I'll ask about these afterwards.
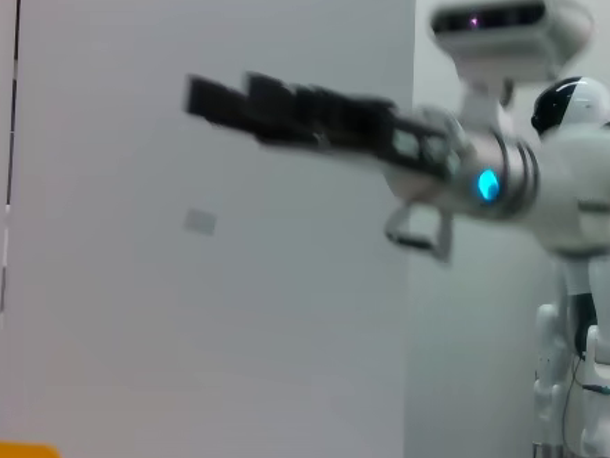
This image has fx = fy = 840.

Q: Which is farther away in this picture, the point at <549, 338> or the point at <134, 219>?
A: The point at <549, 338>.
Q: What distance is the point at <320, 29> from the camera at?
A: Roughly 80.1 cm.
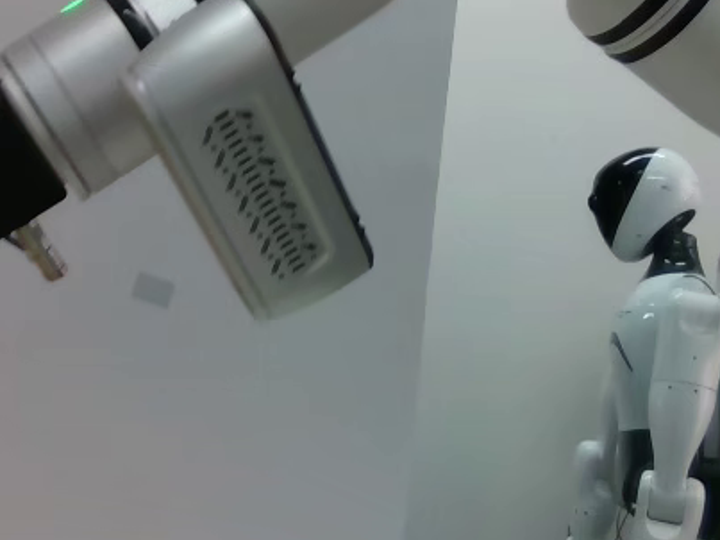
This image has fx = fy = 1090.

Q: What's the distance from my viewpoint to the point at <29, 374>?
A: Roughly 79.2 cm.
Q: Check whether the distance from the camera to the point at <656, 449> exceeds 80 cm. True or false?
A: True.
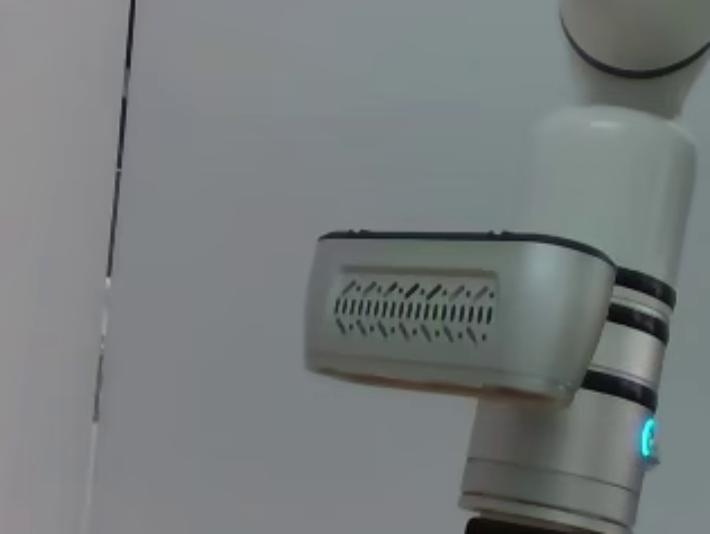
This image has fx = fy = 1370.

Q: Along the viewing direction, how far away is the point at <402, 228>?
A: Roughly 84.1 cm.
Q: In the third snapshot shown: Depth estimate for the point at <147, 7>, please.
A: Roughly 90.1 cm.
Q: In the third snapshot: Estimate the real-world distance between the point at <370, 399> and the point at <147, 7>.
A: Roughly 29.6 cm.
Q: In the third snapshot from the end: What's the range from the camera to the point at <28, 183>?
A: Roughly 83.4 cm.
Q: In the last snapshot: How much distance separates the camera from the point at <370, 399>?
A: Roughly 83.6 cm.
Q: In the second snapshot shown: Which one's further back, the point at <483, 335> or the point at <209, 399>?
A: The point at <483, 335>.
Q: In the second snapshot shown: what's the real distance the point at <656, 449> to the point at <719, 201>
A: Roughly 84.9 cm.
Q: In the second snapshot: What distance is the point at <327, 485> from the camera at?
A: Roughly 77.3 cm.
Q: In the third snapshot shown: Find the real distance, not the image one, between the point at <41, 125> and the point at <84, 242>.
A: Roughly 8.7 cm.
